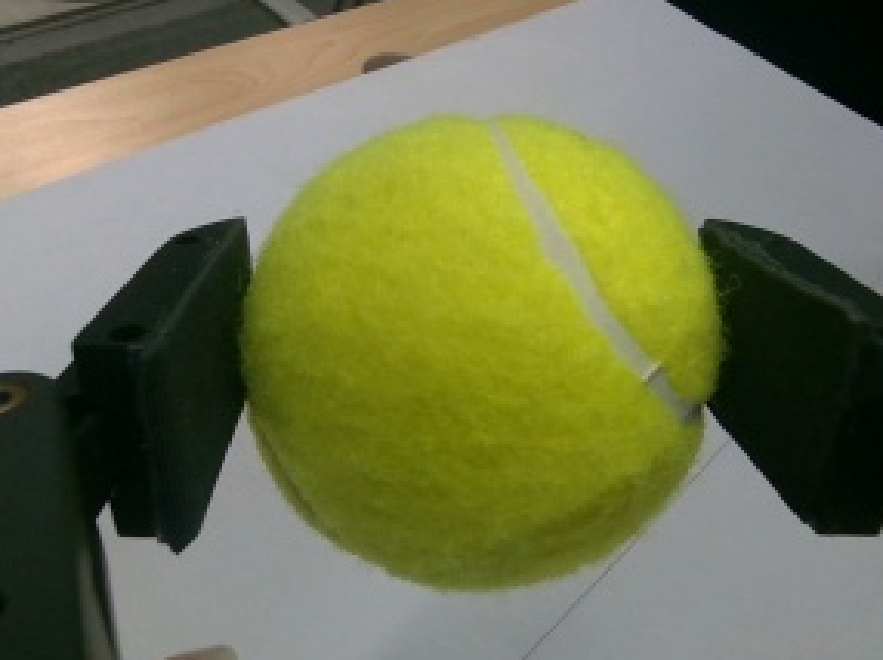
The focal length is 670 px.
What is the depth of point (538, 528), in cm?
8.3
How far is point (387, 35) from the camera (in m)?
0.502
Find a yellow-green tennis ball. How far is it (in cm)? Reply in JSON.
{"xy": [477, 350], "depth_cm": 7.8}
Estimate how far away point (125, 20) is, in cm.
169.5
